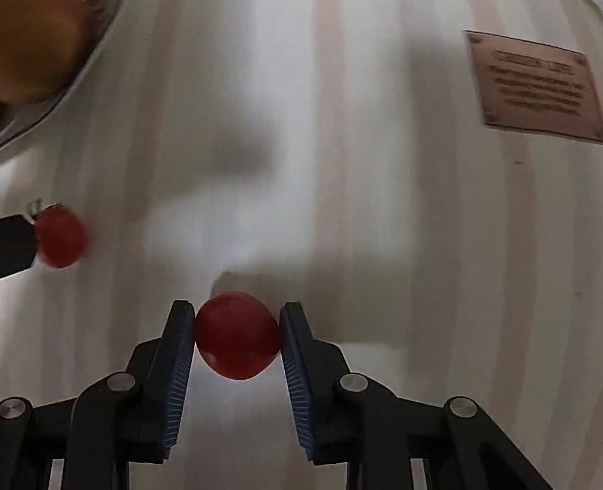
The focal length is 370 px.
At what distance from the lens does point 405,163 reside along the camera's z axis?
0.137 meters

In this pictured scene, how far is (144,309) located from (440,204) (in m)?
0.126

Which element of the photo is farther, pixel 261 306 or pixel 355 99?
pixel 355 99

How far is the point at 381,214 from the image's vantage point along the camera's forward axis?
0.137 meters

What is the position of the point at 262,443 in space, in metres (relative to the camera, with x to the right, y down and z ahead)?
(-0.013, 0.080, 0.134)

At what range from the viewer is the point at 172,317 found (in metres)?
0.100

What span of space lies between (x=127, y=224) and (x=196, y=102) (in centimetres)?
6.2

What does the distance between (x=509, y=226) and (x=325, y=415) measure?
0.106 meters

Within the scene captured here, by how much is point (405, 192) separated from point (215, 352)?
8.9 cm

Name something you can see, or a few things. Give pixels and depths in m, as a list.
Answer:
- brown label card [537, 88]: 0.133 m

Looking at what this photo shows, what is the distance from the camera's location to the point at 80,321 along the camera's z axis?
0.146 metres

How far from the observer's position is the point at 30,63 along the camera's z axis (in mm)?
106

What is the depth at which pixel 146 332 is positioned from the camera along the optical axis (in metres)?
0.142

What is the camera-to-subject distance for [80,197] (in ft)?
0.495

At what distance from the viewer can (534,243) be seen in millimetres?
129

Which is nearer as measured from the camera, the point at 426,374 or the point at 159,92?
the point at 426,374

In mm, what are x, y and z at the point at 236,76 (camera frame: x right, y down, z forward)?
(-26, -73, 147)

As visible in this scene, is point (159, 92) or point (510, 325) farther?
point (159, 92)
